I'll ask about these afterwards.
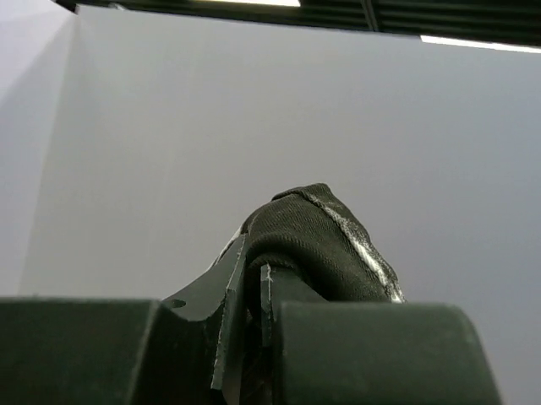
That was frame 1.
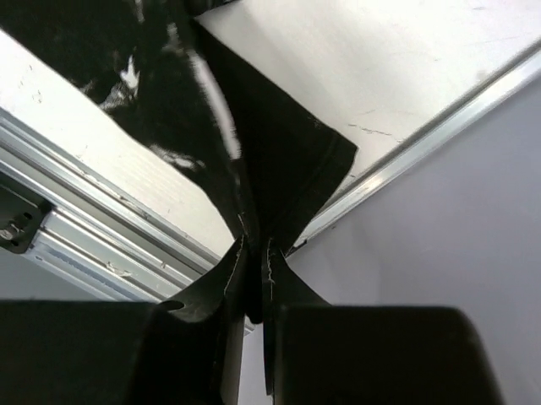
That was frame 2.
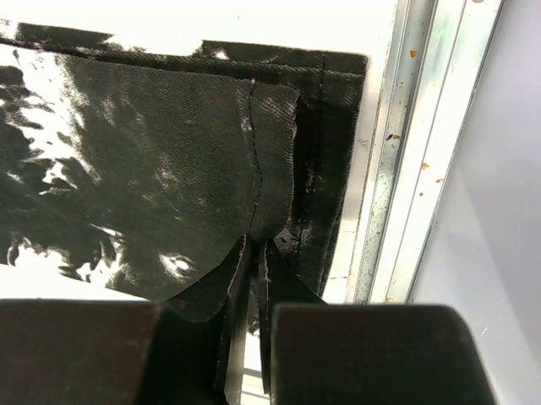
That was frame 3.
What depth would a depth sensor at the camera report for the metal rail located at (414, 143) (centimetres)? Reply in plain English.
The z-distance from the camera to the metal rail located at (414, 143) is 15.8 centimetres.
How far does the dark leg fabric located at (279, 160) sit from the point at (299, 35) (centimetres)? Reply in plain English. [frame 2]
Measured in 3D, the distance from the point at (299, 35) to the dark leg fabric located at (279, 160) is 6.2 centimetres.
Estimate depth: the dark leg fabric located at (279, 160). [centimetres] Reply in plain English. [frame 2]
From the lens, the dark leg fabric located at (279, 160) is about 18.2 centimetres away.
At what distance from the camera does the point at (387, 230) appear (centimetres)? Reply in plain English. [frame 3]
The distance from the camera to the point at (387, 230) is 18.7 centimetres.
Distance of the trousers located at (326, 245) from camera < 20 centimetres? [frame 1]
yep
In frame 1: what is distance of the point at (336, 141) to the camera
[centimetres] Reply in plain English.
The point at (336, 141) lies at roughly 58.3 centimetres from the camera.
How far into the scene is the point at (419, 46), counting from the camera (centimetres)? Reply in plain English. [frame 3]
The point at (419, 46) has a depth from the camera of 13.4 centimetres.
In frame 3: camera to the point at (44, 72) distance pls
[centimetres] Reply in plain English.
The distance from the camera to the point at (44, 72) is 14.5 centimetres.
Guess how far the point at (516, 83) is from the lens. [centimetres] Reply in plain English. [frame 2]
Measured from the camera, the point at (516, 83) is 17.3 centimetres away.
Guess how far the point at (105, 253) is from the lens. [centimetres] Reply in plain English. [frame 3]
The range from the camera to the point at (105, 253) is 21.0 centimetres.
